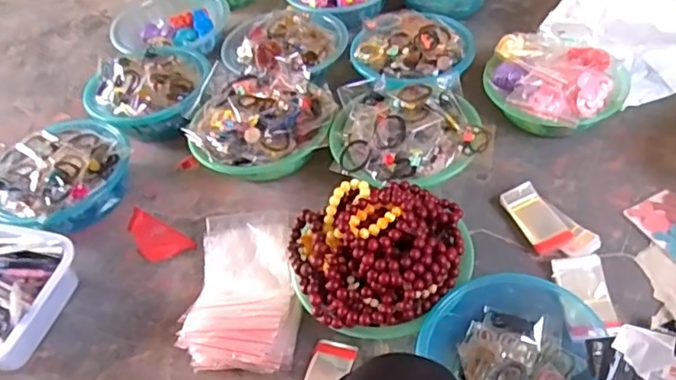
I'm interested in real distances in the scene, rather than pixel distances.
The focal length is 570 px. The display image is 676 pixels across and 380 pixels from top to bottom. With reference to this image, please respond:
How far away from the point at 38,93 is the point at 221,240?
2.116 feet

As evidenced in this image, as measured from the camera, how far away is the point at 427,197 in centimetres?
76.9

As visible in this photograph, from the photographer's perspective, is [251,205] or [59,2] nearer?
[251,205]

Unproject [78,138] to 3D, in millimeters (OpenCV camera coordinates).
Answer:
(-419, -81, 996)

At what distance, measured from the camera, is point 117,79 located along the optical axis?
1.063 metres

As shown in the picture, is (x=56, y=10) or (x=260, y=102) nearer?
(x=260, y=102)

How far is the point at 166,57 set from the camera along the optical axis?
1149 mm

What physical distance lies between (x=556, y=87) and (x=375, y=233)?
436 mm

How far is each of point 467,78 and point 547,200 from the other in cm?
30.6

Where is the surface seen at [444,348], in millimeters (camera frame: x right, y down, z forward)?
(132, 196, 682)

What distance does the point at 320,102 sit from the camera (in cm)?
99.1

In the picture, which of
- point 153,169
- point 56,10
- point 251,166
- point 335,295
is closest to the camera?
point 335,295

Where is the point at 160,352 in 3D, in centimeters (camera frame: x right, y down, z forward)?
(-23.9, 22.2, 79.2)

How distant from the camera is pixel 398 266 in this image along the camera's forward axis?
2.215 feet

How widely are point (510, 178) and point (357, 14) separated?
0.527 m

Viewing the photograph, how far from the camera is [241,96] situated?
0.965m

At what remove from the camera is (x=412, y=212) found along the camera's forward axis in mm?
708

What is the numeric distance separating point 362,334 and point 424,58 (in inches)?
20.61

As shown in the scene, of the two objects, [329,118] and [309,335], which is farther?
[329,118]

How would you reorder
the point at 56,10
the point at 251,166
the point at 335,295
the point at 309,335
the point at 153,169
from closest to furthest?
the point at 335,295, the point at 309,335, the point at 251,166, the point at 153,169, the point at 56,10

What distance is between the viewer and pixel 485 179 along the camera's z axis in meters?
0.915

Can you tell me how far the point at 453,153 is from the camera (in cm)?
87.6

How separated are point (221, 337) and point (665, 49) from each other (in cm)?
92.9
